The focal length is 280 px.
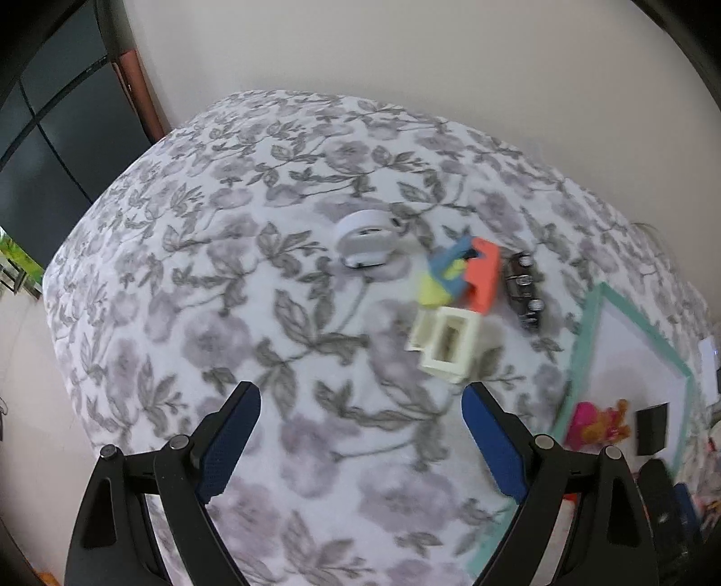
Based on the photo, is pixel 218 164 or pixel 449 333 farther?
pixel 218 164

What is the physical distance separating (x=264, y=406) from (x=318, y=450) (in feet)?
0.180

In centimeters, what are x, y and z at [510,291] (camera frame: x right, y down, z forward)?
(13.3, -1.6, 21.7)

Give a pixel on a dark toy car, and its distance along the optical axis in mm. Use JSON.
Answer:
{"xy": [523, 289], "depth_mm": 207}

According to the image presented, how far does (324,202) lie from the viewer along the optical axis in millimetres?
292

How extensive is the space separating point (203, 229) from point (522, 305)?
35.0 centimetres

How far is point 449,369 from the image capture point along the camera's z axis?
18.2 cm

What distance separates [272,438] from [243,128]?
1.670 feet

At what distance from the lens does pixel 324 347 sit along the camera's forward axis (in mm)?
222

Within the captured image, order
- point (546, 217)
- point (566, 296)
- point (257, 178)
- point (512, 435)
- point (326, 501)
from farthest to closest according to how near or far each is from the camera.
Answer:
point (257, 178)
point (546, 217)
point (566, 296)
point (326, 501)
point (512, 435)

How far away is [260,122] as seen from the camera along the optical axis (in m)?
0.406

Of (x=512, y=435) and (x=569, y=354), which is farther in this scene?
(x=569, y=354)

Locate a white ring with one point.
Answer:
(367, 232)

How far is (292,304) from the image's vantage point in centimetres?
23.9

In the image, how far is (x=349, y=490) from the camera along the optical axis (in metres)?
0.173

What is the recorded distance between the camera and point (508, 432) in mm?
75

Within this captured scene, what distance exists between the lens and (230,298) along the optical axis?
0.802 feet

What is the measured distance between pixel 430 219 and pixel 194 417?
298 mm

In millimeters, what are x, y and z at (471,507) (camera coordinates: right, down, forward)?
(86, 152, 160)

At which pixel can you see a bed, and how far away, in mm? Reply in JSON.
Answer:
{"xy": [253, 253], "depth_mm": 266}

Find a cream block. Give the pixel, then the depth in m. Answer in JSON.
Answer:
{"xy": [449, 345], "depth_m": 0.199}
